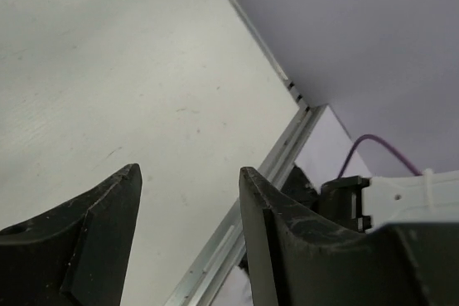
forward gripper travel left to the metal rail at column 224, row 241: 7.6 cm
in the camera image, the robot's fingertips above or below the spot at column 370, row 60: below
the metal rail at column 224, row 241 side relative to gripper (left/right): right
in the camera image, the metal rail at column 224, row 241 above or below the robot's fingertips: below
